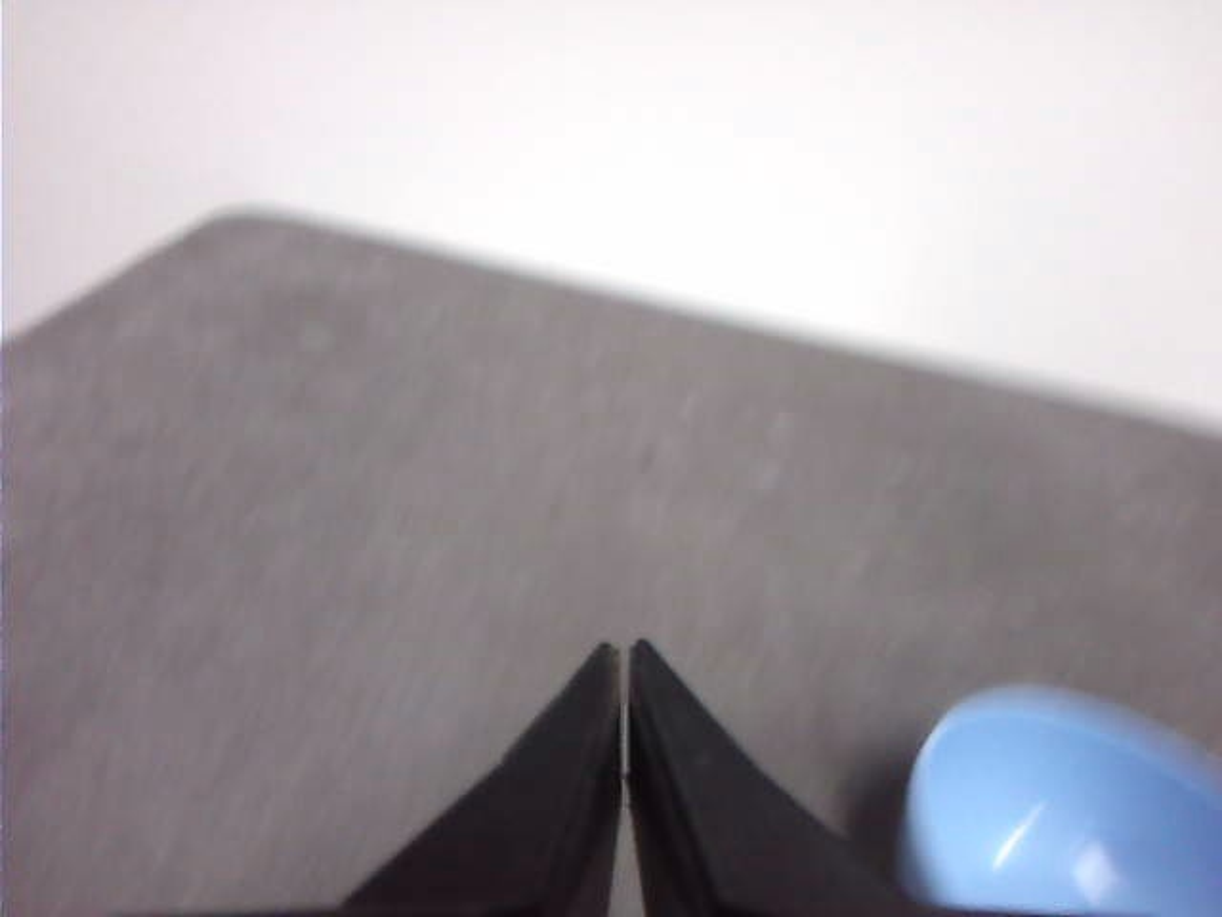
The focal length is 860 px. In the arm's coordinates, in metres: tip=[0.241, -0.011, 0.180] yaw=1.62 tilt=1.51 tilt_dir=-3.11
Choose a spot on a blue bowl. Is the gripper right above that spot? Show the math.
Blue bowl: at (1058, 805)
Spot straight below the gripper: below the image
Gap right in the image ≈ 0.188 m
Gap up in the image ≈ 0.135 m
Image right, in the arm's axes = (cos(yaw), sin(yaw)) = (cos(1.62), sin(1.62)) = (-0.049, 0.999)
Image up, in the arm's axes = (-sin(yaw), cos(yaw)) = (-0.999, -0.049)
Move = gap right * image right + gap up * image up = 0.188 * (-0.049, 0.999) + 0.135 * (-0.999, -0.049) = (-0.144, 0.181) m
Goal = tip + move = (0.241, -0.011) + (-0.144, 0.181) = (0.097, 0.170) m
Distance to move = sqrt((-0.144)^2 + 0.181^2) = 0.231 m
Lined up (within 0.02 m)? 0.231 >= 0.02, so no
